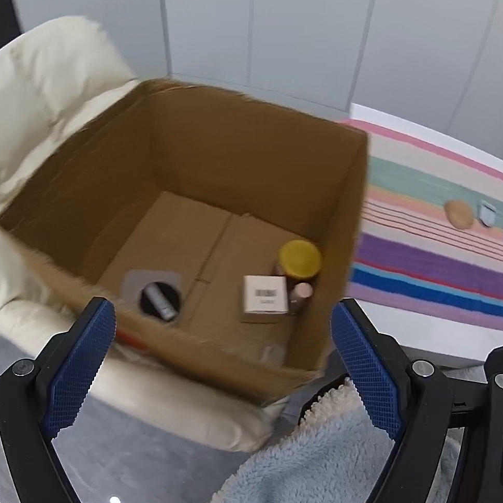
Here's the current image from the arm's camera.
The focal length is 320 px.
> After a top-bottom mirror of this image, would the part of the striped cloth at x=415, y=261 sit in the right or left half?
right
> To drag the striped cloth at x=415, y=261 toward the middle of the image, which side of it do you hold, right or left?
left
